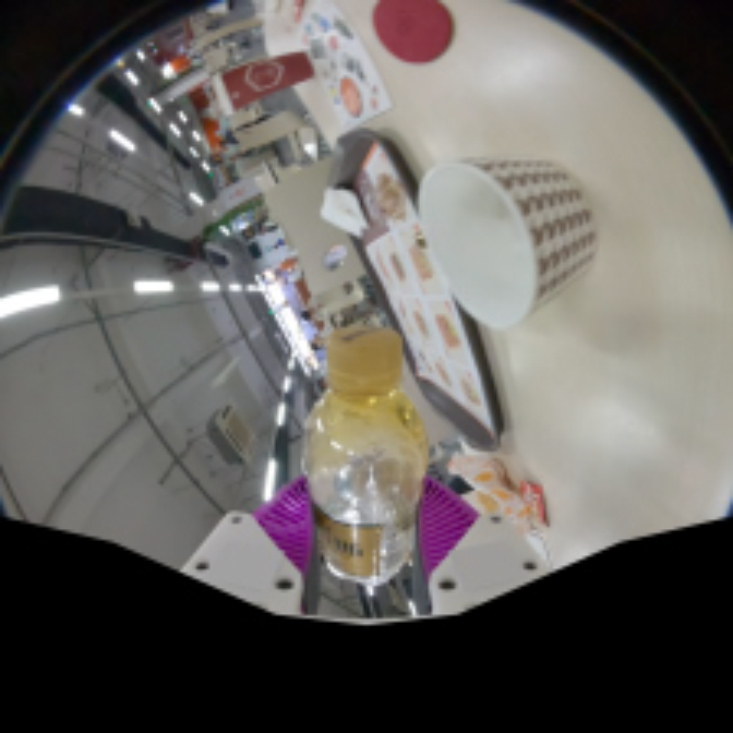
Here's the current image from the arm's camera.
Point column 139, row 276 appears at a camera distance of 3.47 metres.
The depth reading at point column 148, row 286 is 2.83 metres.
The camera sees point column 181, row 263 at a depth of 5.03 metres.
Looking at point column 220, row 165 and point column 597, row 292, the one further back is point column 220, row 165.
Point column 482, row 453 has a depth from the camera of 0.39 metres.
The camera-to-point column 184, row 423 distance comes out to 3.72 metres.
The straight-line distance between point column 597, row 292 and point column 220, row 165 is 7.61 metres.
